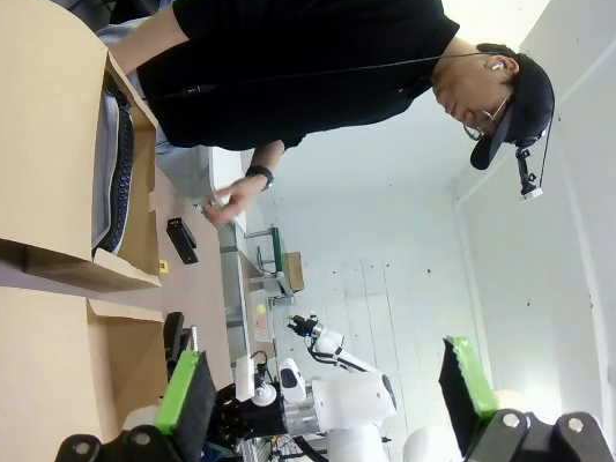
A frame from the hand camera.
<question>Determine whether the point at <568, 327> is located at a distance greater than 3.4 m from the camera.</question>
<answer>No.</answer>
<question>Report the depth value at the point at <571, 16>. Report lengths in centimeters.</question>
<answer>That's 192.4 cm.</answer>
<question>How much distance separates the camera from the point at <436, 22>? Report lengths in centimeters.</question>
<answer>It's about 66.0 cm away.</answer>
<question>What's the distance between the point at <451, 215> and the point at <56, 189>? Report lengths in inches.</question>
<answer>The distance is about 151.7 in.</answer>
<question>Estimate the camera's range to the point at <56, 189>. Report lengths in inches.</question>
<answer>11.9 in.</answer>
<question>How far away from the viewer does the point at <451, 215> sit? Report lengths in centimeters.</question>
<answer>Looks like 382.2 cm.</answer>
